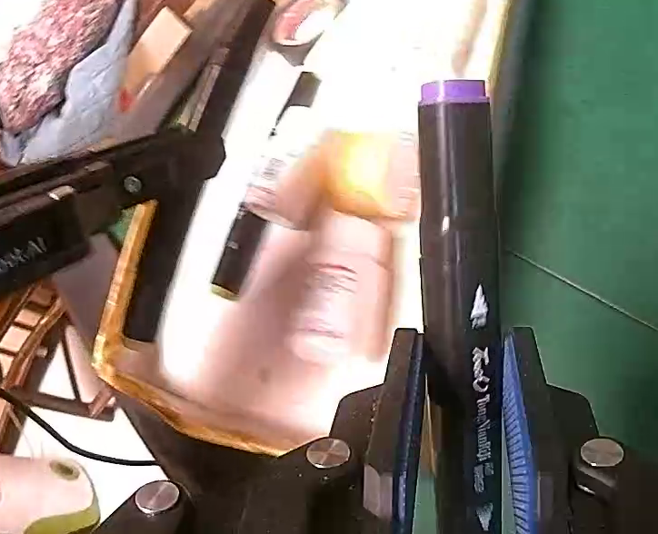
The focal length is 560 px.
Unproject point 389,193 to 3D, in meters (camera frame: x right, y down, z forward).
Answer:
(0.025, -0.030, 0.229)

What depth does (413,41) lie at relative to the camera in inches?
9.62

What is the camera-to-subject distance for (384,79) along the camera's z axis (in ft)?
0.814

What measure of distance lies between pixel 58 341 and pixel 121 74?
791 millimetres

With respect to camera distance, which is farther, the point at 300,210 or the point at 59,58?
the point at 59,58

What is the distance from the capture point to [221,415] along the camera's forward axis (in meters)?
0.256

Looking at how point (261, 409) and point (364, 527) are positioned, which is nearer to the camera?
point (364, 527)

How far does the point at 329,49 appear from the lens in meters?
0.292

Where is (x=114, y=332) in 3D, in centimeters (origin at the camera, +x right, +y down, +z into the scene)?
(-11.2, 3.5, 27.3)

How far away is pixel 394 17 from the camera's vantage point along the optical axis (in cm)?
26.7

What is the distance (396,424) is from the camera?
9.0cm

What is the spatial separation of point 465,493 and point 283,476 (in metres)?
0.051

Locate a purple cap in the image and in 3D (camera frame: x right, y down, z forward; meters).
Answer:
(454, 93), at (0.026, -0.037, 0.111)

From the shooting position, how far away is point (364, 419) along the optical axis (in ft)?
0.313

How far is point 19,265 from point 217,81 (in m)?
0.102

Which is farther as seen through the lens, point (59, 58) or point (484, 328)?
point (59, 58)

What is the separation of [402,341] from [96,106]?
4.777 ft

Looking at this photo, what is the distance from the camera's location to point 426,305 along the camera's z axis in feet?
0.386
